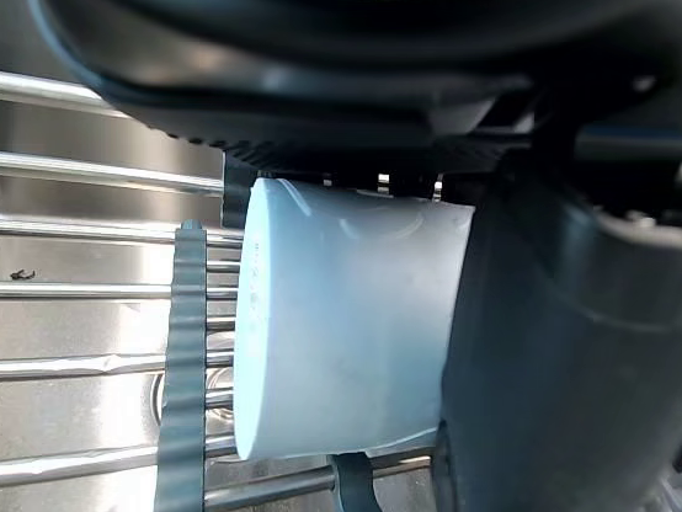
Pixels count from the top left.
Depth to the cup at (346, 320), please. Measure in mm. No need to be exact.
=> The cup at (346, 320) sits about 71 mm away.
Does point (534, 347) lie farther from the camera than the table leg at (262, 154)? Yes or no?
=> No table leg in view, so I can't say.
